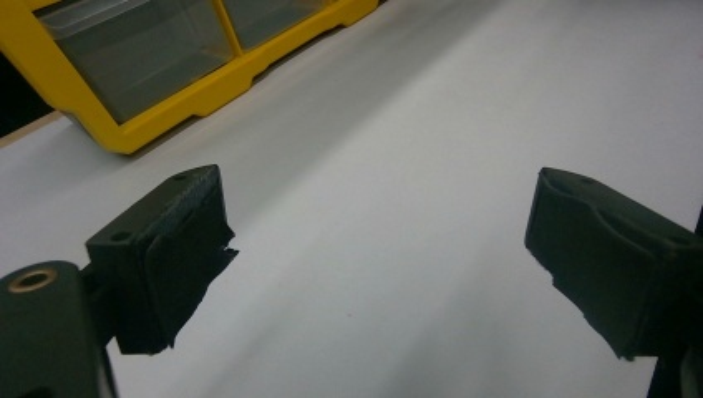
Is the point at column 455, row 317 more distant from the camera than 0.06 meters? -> Yes.
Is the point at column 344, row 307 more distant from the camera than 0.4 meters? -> No.
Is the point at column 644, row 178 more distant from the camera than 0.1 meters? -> Yes.
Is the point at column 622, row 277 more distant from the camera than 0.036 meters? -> Yes.
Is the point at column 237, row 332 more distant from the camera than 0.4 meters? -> No.
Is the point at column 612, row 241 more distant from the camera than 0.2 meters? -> No.
